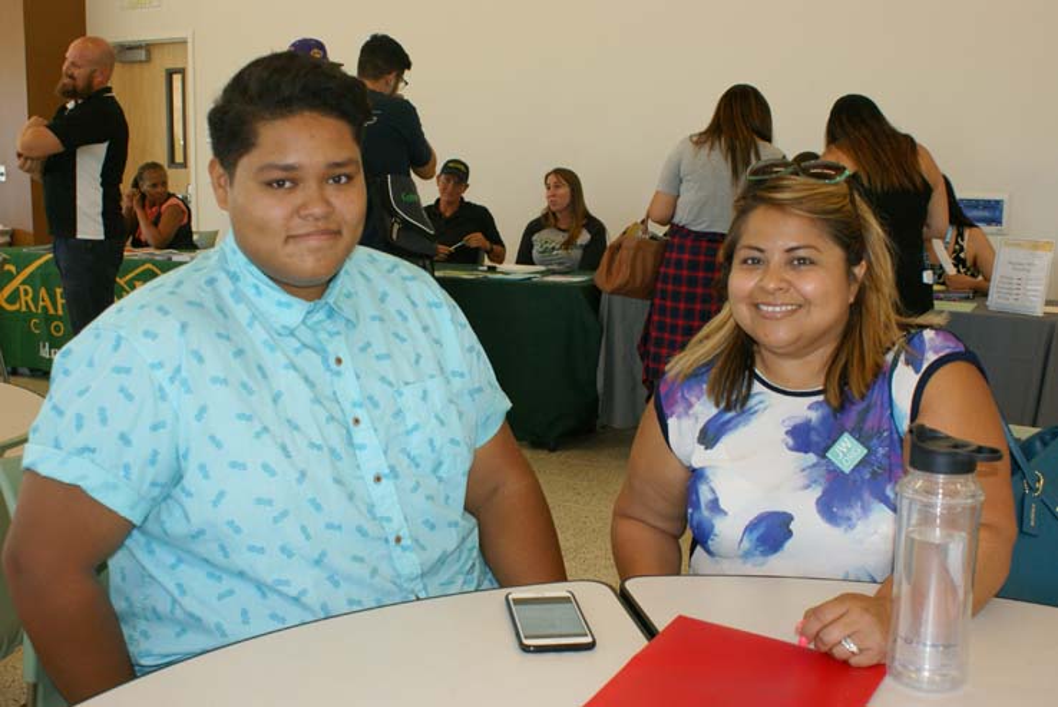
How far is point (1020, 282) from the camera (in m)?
3.492
